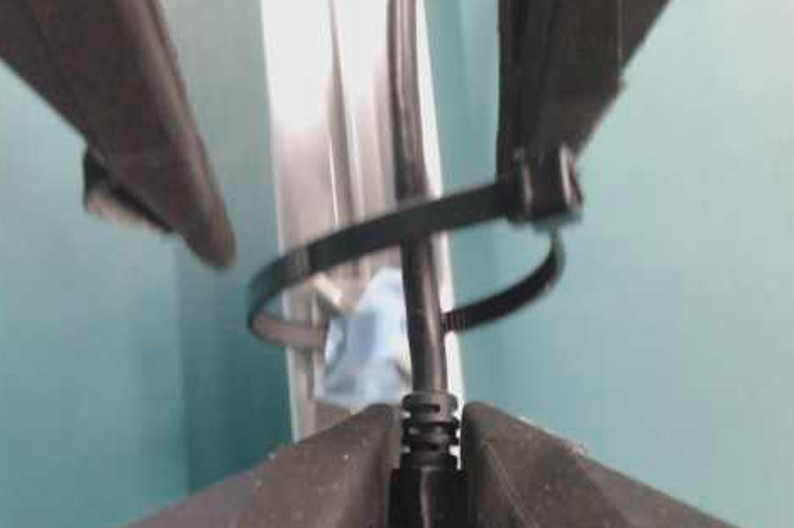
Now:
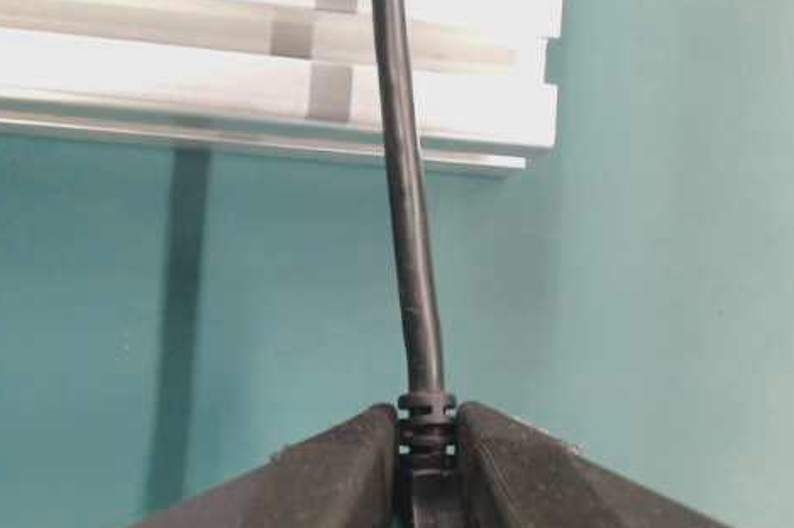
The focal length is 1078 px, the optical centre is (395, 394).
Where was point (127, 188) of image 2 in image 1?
out of view
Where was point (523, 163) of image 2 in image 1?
out of view
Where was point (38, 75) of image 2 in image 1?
out of view
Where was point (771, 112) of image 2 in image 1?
out of view
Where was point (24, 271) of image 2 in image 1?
out of view
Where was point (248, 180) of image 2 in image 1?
out of view
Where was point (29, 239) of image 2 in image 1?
out of view
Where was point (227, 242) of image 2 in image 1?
out of view
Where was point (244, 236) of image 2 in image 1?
out of view
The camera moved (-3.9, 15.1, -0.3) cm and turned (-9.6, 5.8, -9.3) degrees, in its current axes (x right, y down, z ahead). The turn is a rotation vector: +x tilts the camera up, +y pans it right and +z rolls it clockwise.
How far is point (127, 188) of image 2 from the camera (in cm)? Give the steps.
In image 1: out of view, so can't triangulate
Depth by eye ≈ 20.4 cm
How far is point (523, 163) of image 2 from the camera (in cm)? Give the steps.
In image 1: out of view, so can't triangulate
Depth by eye ≈ 20.5 cm
